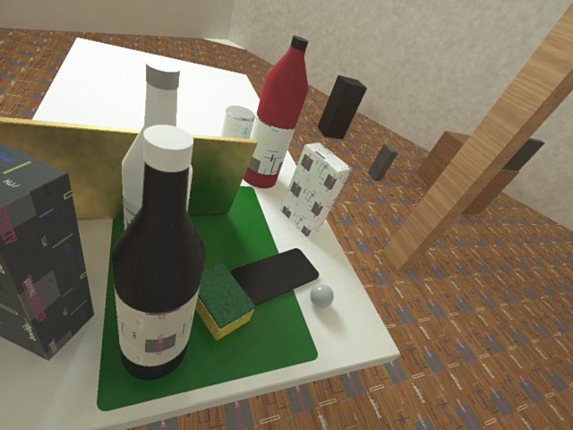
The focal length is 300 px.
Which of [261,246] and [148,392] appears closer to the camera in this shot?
[148,392]

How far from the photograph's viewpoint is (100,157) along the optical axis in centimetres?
39.1

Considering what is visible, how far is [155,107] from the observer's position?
0.290 meters

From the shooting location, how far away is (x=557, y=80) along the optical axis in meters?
1.099

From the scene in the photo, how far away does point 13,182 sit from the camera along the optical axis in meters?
0.224

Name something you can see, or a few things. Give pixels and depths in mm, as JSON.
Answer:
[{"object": "phone", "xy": [275, 275], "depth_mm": 514}, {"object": "bottle", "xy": [158, 262], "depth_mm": 231}, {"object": "ball", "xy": [321, 296], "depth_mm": 478}]

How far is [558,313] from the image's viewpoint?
1972mm

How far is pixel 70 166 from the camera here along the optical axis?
389 mm

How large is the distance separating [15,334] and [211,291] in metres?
0.210

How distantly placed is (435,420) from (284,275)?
1.144m

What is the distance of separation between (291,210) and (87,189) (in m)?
0.362

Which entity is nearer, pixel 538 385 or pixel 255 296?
pixel 255 296

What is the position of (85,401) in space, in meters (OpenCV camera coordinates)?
(-0.214, 0.199, 0.320)

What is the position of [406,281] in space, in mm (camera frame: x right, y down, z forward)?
(700, 388, 1745)

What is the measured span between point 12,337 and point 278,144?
0.503 m

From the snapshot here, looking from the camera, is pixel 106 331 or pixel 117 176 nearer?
pixel 106 331

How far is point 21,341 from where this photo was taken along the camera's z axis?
32.7cm

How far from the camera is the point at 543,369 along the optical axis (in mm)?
1567
